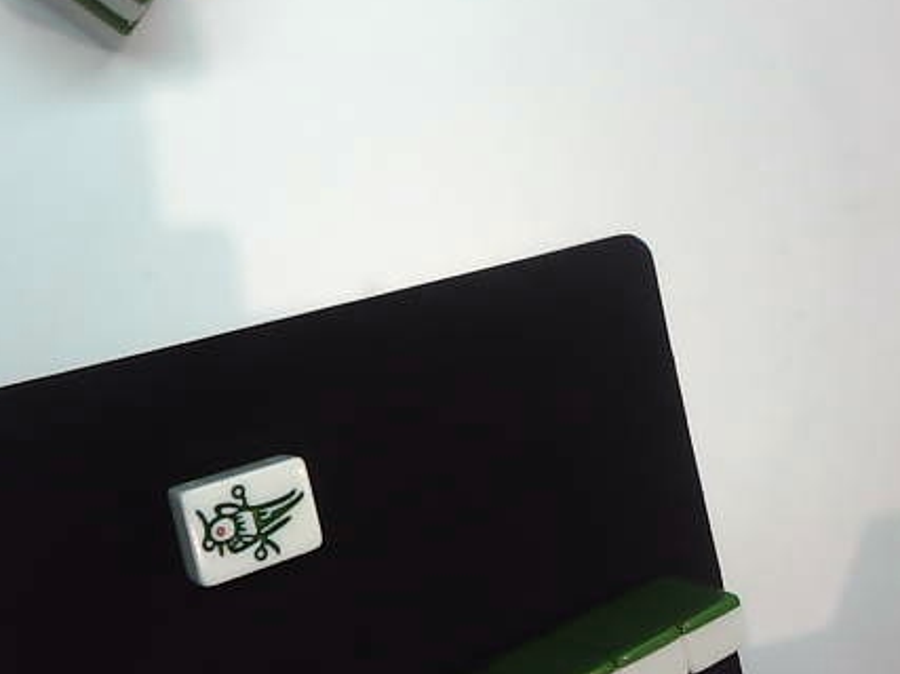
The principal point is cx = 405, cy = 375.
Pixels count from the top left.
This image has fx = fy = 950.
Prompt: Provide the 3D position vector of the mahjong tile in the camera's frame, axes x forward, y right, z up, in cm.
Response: (31.5, -5.3, -4.7)

